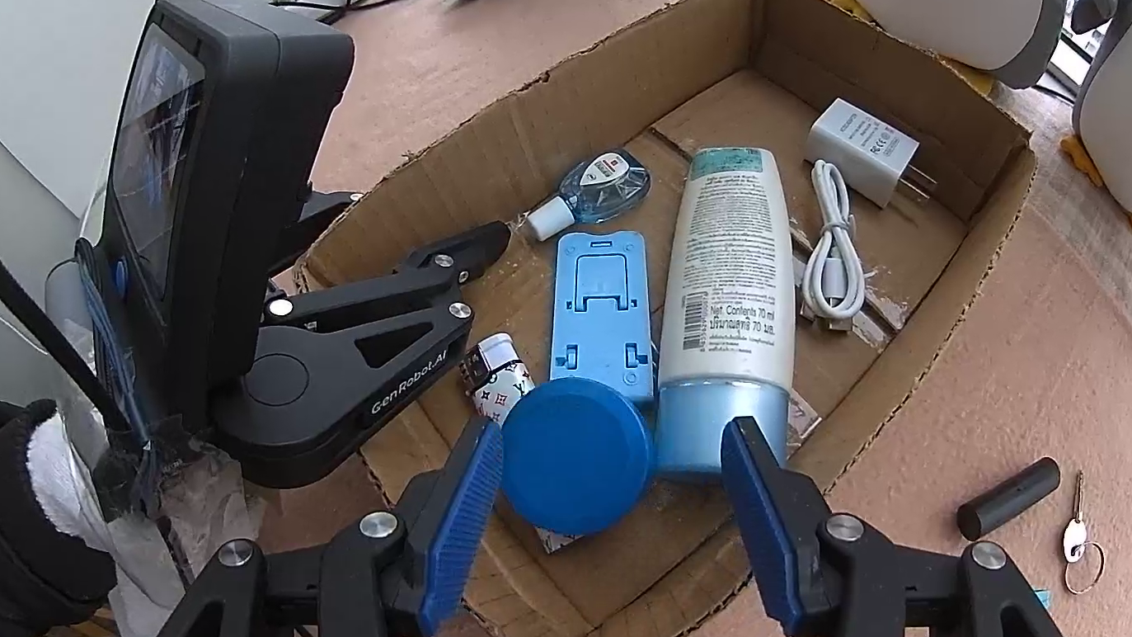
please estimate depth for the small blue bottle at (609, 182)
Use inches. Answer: 8.3
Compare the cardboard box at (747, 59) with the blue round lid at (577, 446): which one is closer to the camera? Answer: blue round lid
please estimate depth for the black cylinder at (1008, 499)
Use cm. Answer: 14.1
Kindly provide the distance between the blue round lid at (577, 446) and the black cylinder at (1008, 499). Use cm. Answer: 16.9
